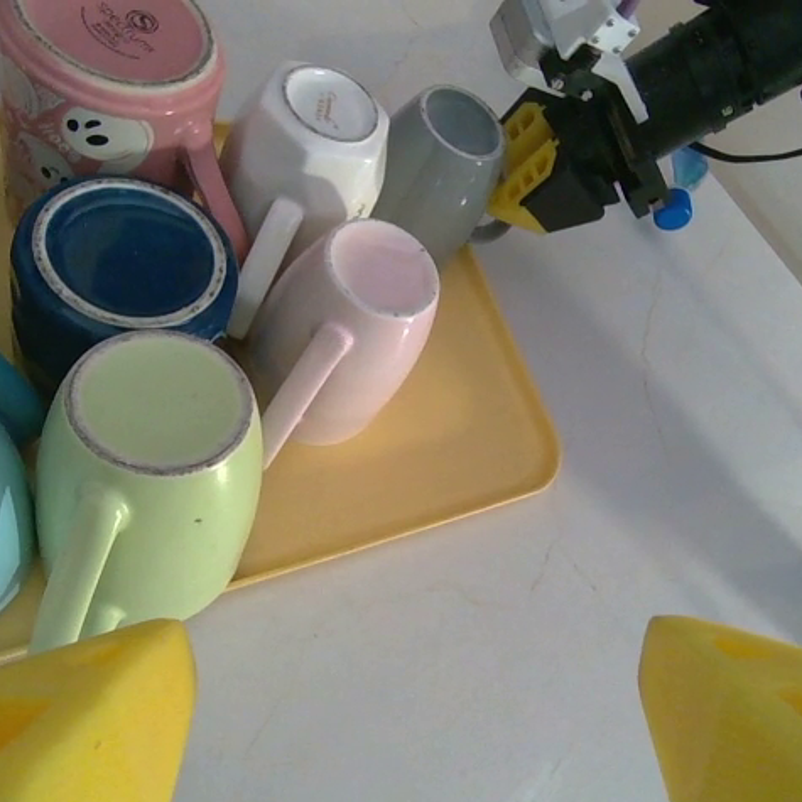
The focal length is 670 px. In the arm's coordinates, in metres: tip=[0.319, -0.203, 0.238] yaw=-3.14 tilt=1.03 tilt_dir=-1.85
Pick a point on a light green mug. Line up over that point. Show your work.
Light green mug: pixel (144, 490)
Going straight down, the gripper lands at: (188, 738)
Gap right in the picture ≈ -0.038 m
Gap up in the picture ≈ 0.059 m
Picture right, in the arm's axes = (cos(yaw), sin(yaw)) = (cos(-3.14), sin(-3.14)) = (-1.000, -0.002)
Picture up, in the arm's axes = (-sin(yaw), cos(yaw)) = (0.002, -1.000)
Move = gap right · picture right + gap up · picture up = -0.038 · (-1.000, -0.002) + 0.059 · (0.002, -1.000) = (0.038, -0.059) m
New position = tip + move = (0.319, -0.203) + (0.038, -0.059) = (0.357, -0.262) m
Distance to move = √(0.038² + (-0.059)²) = 0.070 m
Already lined up (within 0.02 m)? 0.070 ≥ 0.02, so no
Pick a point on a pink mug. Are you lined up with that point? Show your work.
Pink mug: pixel (102, 85)
Going straight down, the gripper lands at: (188, 738)
Gap right in the picture ≈ -0.082 m
Gap up in the picture ≈ 0.206 m
Picture right, in the arm's axes = (cos(yaw), sin(yaw)) = (cos(-3.14), sin(-3.14)) = (-1.000, -0.002)
Picture up, in the arm's axes = (-sin(yaw), cos(yaw)) = (0.002, -1.000)
Move = gap right · picture right + gap up · picture up = -0.082 · (-1.000, -0.002) + 0.206 · (0.002, -1.000) = (0.082, -0.206) m
New position = tip + move = (0.319, -0.203) + (0.082, -0.206) = (0.401, -0.409) m
Distance to move = √(0.082² + (-0.206)²) = 0.222 m
Lined up (within 0.02 m)? 0.222 ≥ 0.02, so no
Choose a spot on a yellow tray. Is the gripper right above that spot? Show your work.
Yellow tray: pixel (490, 456)
Going straight down, the gripper lands at: (188, 738)
Gap right in the picture ≈ 0.148 m
Gap up in the picture ≈ 0.153 m
Picture right, in the arm's axes = (cos(yaw), sin(yaw)) = (cos(-3.14), sin(-3.14)) = (-1.000, -0.002)
Picture up, in the arm's axes = (-sin(yaw), cos(yaw)) = (0.002, -1.000)
Move = gap right · picture right + gap up · picture up = 0.148 · (-1.000, -0.002) + 0.153 · (0.002, -1.000) = (-0.148, -0.153) m
New position = tip + move = (0.319, -0.203) + (-0.148, -0.153) = (0.171, -0.356) m
Distance to move = √((-0.148)² + (-0.153)²) = 0.213 m
Lined up (within 0.02 m)? 0.213 ≥ 0.02, so no
